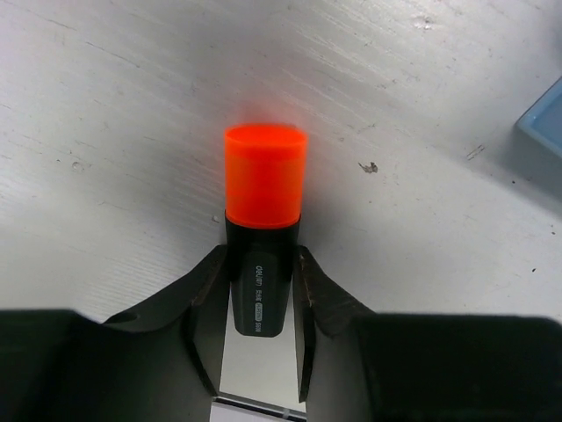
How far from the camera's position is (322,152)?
0.395 feet

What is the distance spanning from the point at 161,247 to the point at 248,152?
0.225 feet

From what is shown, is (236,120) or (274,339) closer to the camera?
(236,120)

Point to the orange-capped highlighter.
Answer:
[263, 179]

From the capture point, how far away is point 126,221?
140 millimetres

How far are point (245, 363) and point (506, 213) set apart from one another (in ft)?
0.51

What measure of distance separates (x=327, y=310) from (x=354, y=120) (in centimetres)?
6.5

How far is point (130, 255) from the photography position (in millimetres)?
152

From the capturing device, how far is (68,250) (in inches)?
5.93

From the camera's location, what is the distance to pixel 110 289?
0.17 meters

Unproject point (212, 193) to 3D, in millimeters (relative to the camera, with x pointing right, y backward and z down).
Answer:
(-24, -132, -8)

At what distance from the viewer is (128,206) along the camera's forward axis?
13.6cm

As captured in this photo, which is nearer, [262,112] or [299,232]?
[262,112]

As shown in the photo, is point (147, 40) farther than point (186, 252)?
No

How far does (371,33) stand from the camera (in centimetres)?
9.8

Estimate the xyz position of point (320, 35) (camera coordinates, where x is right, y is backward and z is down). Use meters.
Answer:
(0.013, -0.098, -0.051)

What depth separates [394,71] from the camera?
0.341 feet

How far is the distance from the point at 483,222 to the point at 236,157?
0.10 metres
